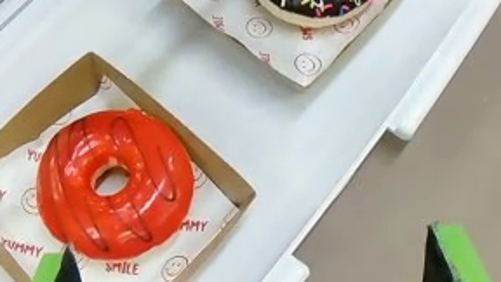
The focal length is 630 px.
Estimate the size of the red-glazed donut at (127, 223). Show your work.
Actual size ~ 9.2 cm
Opposite edges: (37, 185), (192, 185)
Apparent size = 192 - 37 = 155 px
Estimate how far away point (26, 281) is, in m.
0.338
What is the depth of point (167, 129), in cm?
37.2
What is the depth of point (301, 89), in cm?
40.8
